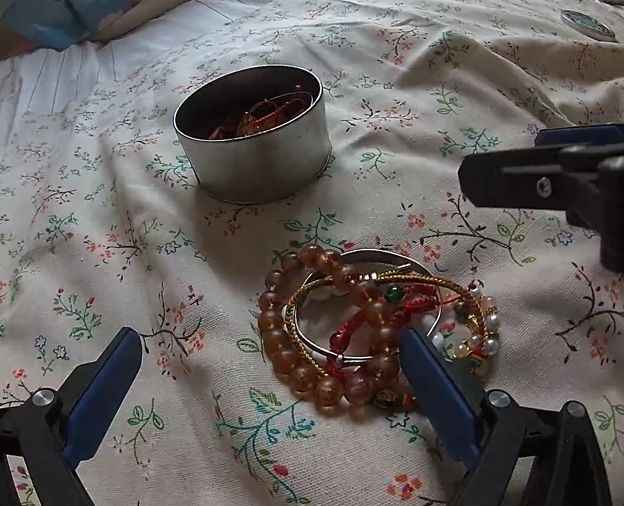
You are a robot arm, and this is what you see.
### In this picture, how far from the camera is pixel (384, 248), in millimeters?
Approximately 160 mm.

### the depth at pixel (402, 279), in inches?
It's 5.5 in away.

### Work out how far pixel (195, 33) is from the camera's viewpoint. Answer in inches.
That's 17.9 in.

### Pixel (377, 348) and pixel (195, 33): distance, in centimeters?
roughly 59.4 cm

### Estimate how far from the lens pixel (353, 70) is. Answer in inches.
Around 10.2 in.

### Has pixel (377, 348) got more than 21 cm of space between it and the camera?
no

